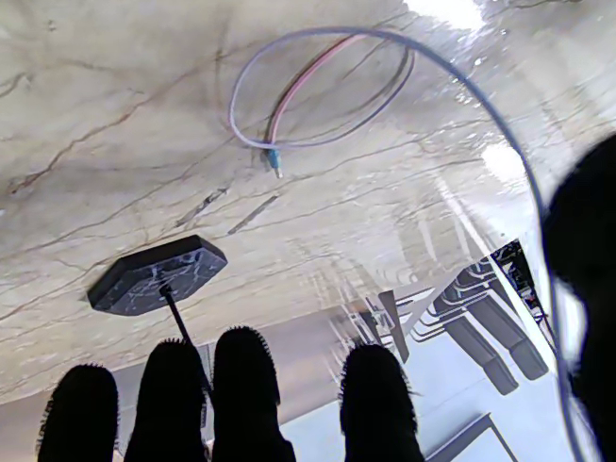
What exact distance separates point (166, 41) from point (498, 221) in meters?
0.647

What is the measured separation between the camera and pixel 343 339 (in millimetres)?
924

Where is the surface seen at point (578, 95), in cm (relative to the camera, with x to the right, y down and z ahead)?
(20.8, -10.4, 44.0)

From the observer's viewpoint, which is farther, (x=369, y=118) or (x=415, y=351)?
(x=415, y=351)

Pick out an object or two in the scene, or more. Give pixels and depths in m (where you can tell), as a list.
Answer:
- plug [274, 159]: 0.290 m
- cable [557, 321]

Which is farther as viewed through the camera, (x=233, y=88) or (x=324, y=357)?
(x=324, y=357)

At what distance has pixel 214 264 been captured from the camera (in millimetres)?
358

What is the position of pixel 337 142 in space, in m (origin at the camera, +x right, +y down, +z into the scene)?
(0.016, -0.051, 0.311)

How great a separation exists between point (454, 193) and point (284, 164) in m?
0.274

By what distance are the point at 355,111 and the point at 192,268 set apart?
14.4 cm

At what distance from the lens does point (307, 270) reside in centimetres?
53.5

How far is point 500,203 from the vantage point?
2.154 feet

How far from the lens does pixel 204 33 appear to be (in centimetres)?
18.6

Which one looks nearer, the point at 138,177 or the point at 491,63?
the point at 138,177

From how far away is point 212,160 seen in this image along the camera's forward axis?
0.857 ft

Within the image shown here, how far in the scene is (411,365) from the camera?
1062mm

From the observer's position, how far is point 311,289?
62.5cm

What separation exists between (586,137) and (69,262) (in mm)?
518
